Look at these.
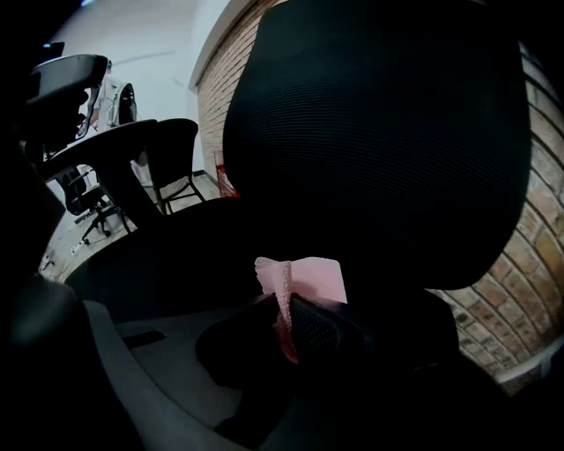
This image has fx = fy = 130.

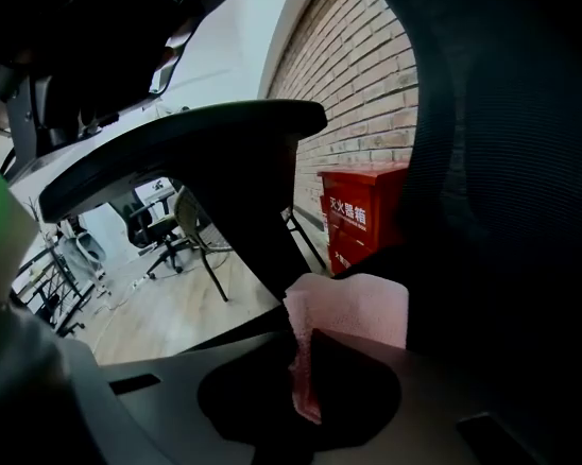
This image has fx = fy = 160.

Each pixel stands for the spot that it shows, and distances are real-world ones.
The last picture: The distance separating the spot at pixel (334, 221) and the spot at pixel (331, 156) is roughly 47.7 cm.
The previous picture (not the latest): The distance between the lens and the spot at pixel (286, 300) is 10.0 cm.
